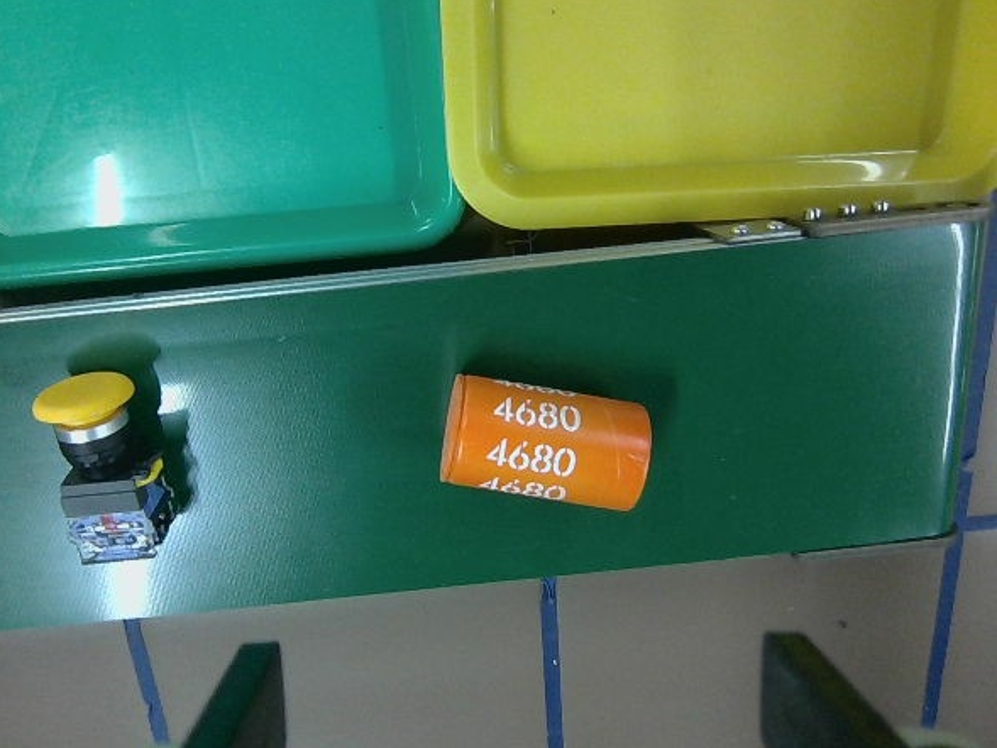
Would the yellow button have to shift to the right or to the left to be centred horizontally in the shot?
right
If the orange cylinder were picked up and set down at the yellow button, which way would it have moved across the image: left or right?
left
